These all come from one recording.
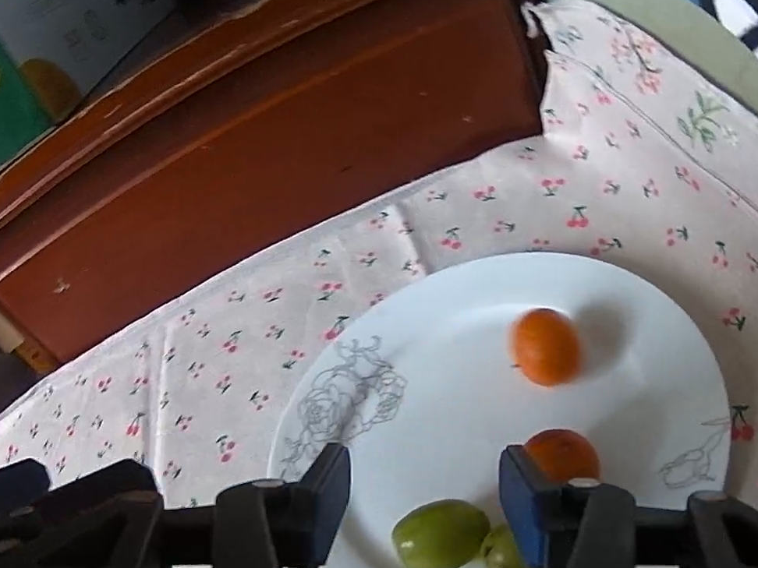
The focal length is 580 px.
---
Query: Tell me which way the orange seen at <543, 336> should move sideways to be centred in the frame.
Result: left
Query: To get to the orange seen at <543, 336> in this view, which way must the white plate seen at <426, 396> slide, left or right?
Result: right
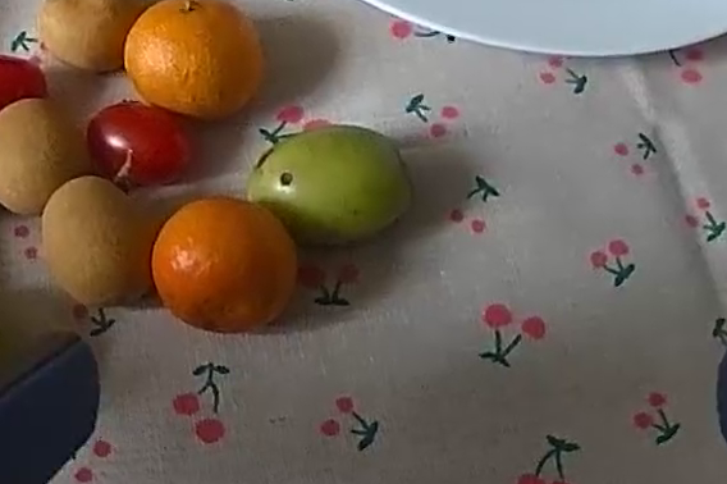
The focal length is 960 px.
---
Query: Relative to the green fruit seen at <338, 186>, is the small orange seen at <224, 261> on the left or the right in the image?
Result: left
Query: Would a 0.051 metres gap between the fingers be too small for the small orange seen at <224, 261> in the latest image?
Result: no
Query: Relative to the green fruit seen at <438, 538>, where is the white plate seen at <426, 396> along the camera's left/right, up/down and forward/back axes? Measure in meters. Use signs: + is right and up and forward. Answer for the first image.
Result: [-0.004, 0.042, 0.074]
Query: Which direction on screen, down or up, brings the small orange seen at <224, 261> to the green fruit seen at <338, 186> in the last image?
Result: up
